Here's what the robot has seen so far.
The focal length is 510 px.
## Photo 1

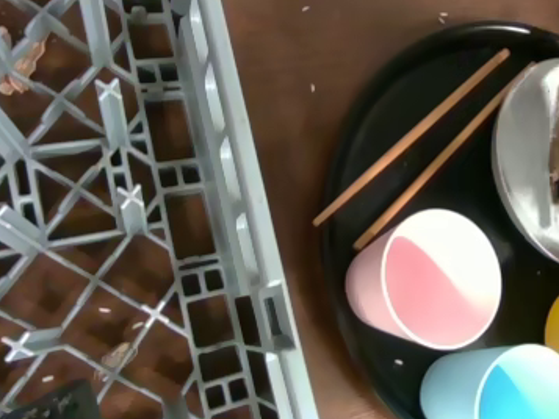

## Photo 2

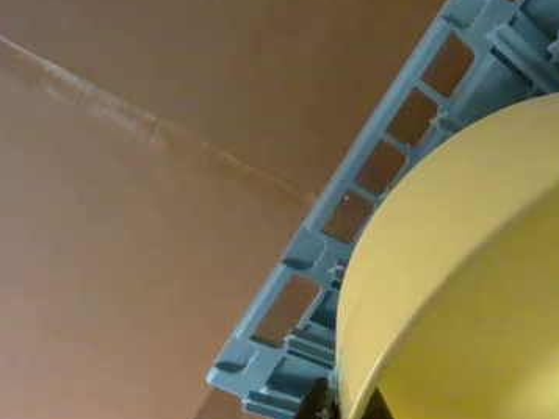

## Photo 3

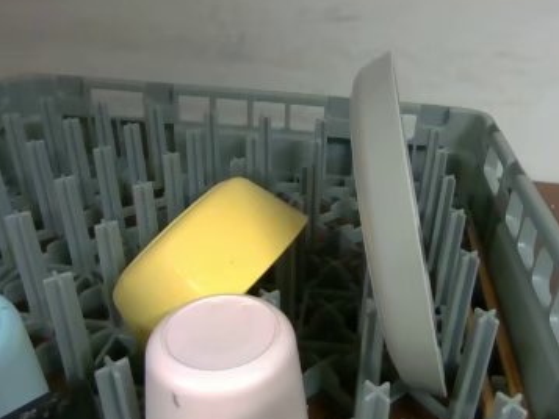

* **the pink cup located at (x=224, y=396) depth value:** 18 centimeters
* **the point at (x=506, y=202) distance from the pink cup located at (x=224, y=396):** 28 centimeters
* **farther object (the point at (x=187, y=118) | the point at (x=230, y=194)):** The point at (x=187, y=118)
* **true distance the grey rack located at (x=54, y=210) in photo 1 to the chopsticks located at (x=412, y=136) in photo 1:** 24 centimeters
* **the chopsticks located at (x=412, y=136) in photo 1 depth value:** 37 centimeters
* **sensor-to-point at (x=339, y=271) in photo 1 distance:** 34 centimeters
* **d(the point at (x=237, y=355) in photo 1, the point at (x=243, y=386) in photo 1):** 2 centimeters
